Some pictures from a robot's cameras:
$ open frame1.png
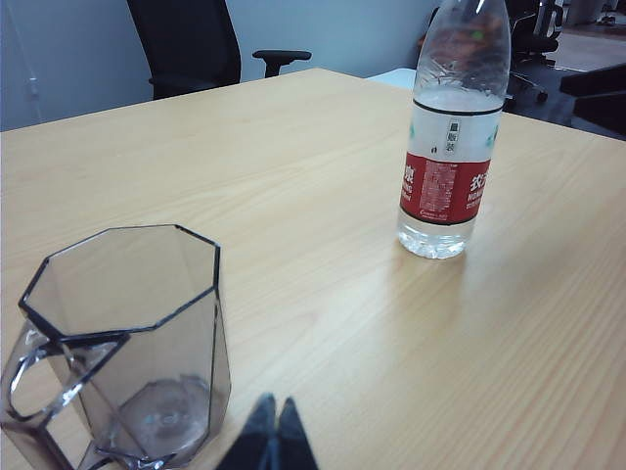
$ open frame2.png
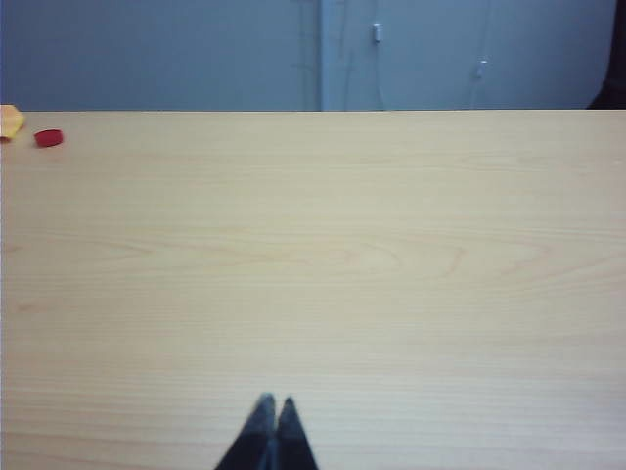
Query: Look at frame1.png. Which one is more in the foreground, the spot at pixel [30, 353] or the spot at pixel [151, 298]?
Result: spot at pixel [30, 353]
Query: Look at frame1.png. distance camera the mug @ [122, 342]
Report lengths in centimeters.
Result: 16.0
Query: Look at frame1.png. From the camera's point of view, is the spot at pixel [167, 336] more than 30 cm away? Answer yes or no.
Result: No.
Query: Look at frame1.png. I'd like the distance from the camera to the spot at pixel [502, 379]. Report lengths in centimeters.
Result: 27.5
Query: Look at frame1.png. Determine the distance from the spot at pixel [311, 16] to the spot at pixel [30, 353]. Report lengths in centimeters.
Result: 247.2
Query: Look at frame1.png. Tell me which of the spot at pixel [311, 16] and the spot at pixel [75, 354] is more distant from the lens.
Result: spot at pixel [311, 16]
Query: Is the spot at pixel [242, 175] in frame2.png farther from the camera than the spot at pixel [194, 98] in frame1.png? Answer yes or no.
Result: No.
